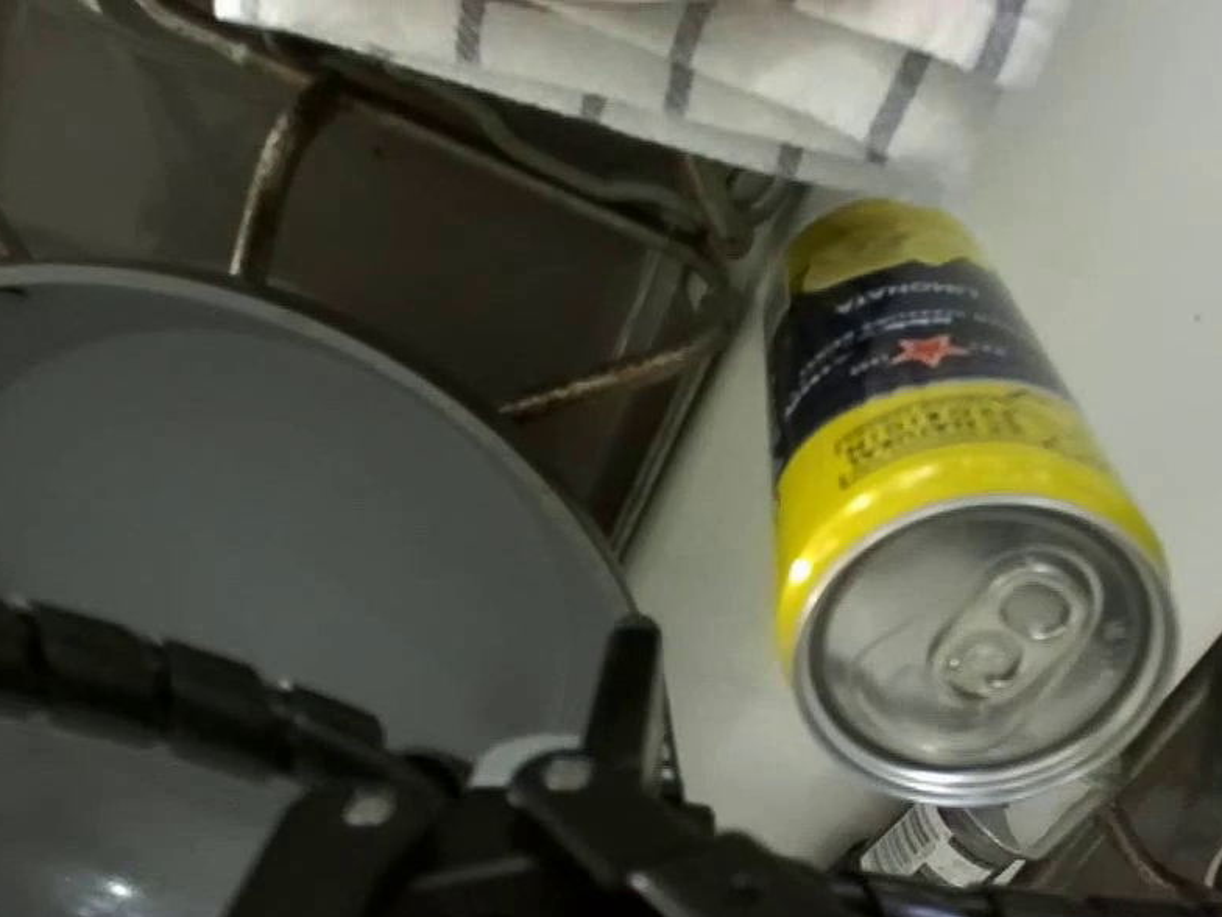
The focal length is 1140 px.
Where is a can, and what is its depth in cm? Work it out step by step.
Pixel: (973, 594)
Edges: (778, 556), (1096, 445)
Size in pixels = √((1096 − 778)² + (556 − 445)²) = 337 px
Actual size ≈ 4.9 cm
Distance = focal length × actual size / size in pixels = 1140 × 4.9 / 337 = 16.6 cm
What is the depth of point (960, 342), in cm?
19.2
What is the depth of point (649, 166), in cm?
26.8
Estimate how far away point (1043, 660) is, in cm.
16.9
